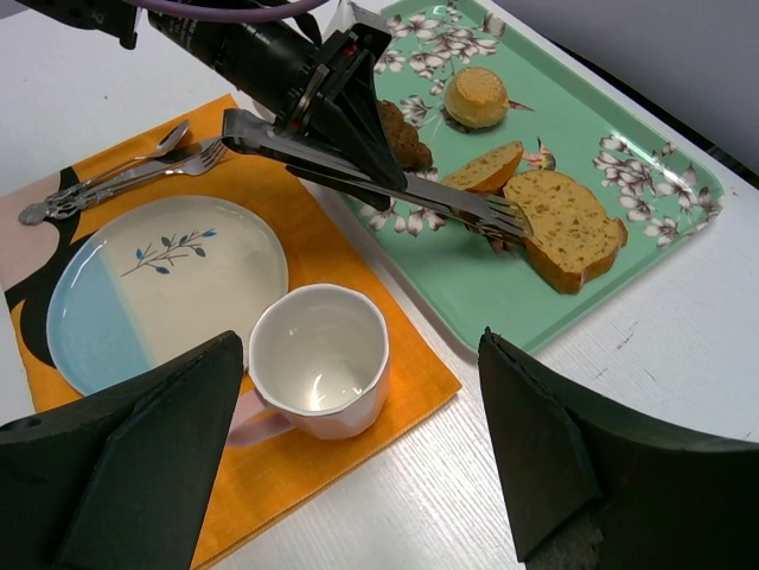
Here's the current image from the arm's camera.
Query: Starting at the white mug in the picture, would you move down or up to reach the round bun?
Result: up
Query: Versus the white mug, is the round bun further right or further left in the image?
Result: right
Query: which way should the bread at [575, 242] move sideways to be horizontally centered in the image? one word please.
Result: left
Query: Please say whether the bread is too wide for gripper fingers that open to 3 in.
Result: yes
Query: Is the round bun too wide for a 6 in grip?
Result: no
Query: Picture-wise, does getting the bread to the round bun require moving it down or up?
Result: up
